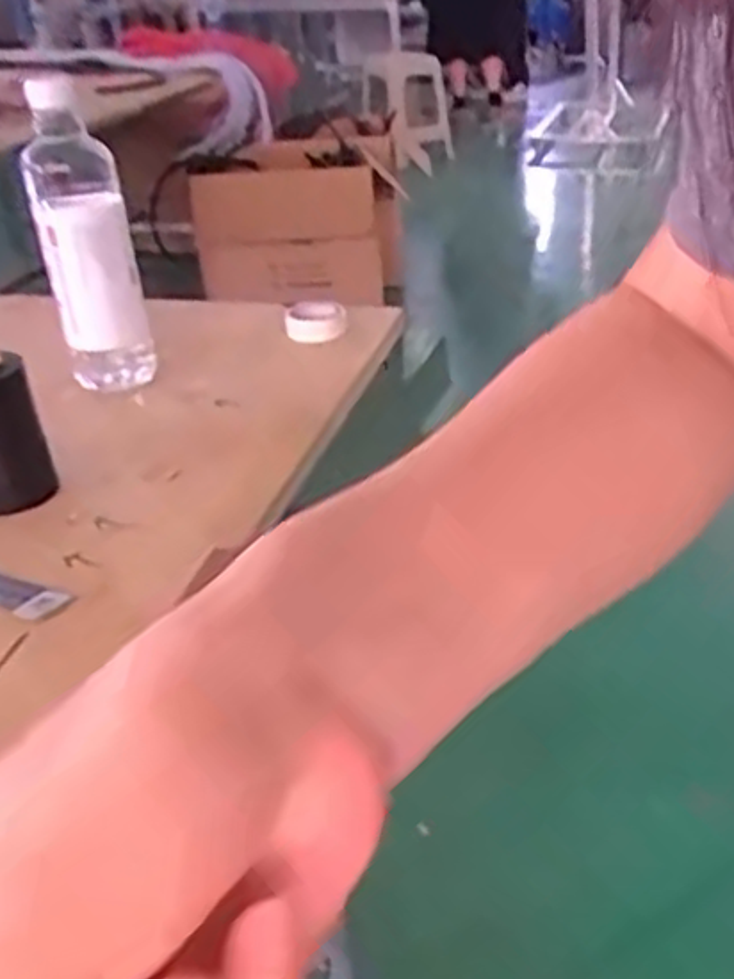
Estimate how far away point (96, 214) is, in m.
0.78
